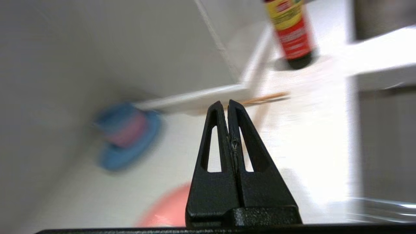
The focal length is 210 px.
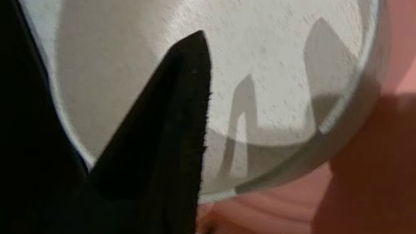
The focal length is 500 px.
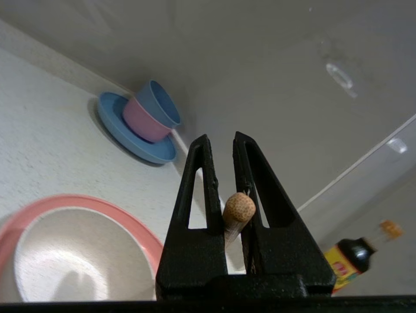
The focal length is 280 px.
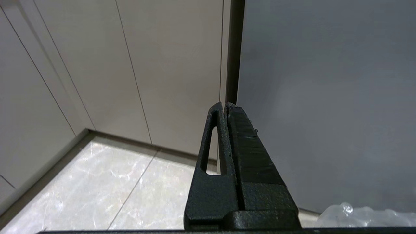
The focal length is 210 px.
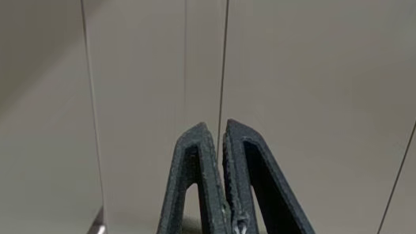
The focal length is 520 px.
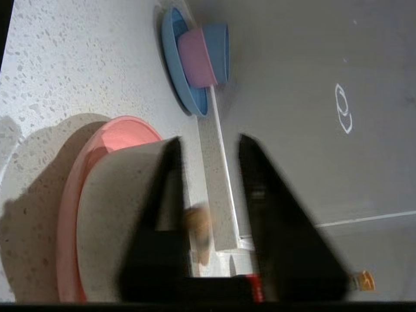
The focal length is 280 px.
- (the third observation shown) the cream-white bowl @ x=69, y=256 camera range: 25 centimetres.
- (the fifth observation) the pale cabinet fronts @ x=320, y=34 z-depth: 80 centimetres.
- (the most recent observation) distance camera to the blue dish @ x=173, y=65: 43 centimetres.
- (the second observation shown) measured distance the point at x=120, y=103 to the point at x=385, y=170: 10 centimetres.
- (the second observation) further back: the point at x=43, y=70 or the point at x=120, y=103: The point at x=43, y=70.
